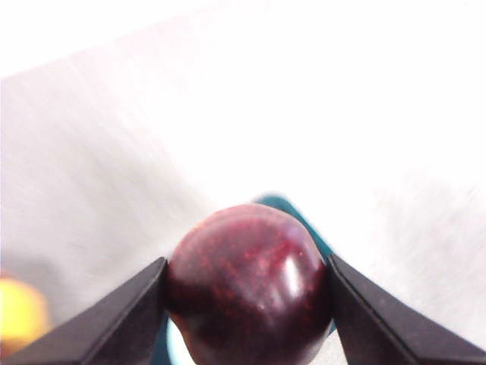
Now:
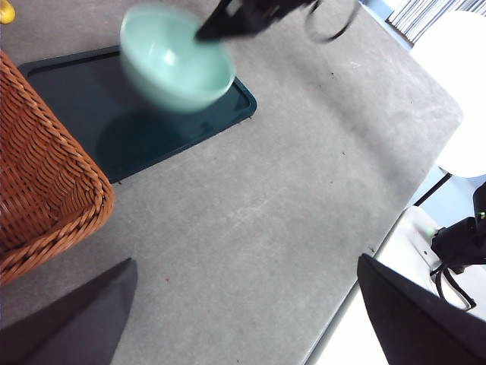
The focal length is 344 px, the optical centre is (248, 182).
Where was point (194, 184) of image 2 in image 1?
out of view
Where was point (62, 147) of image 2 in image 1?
out of view
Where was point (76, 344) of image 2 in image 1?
on the gripper
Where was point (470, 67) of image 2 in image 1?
out of view
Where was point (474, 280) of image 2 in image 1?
out of view
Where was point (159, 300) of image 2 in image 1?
out of view
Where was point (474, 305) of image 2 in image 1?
out of view
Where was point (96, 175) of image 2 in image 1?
out of view
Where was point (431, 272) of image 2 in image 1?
out of view
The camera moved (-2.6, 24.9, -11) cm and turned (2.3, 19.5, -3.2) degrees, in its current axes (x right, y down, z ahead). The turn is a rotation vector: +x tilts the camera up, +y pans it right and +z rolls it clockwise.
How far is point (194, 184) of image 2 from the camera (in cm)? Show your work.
Same point in image 1: out of view, so can't triangulate
Estimated depth ~ 39.3 cm
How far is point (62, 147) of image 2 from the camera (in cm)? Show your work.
Same point in image 1: out of view, so can't triangulate
Estimated depth ~ 28.1 cm
